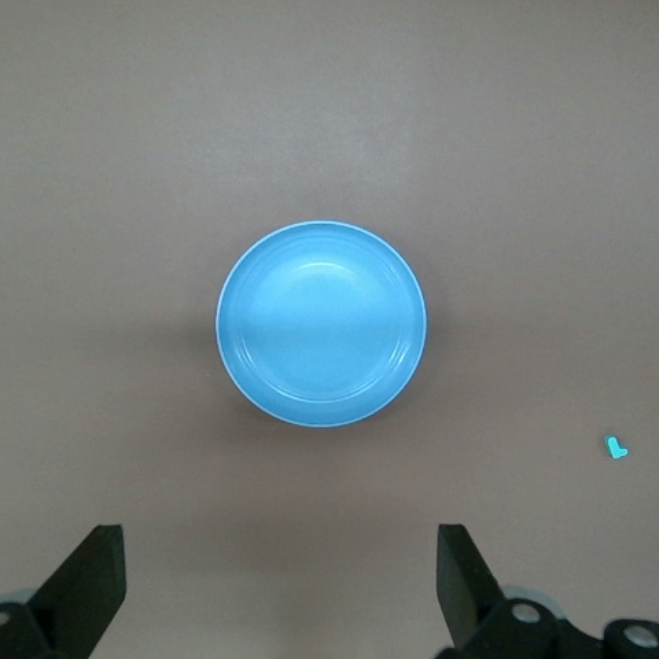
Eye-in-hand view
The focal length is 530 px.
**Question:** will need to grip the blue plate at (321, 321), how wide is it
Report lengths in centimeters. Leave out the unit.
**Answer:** 19.7

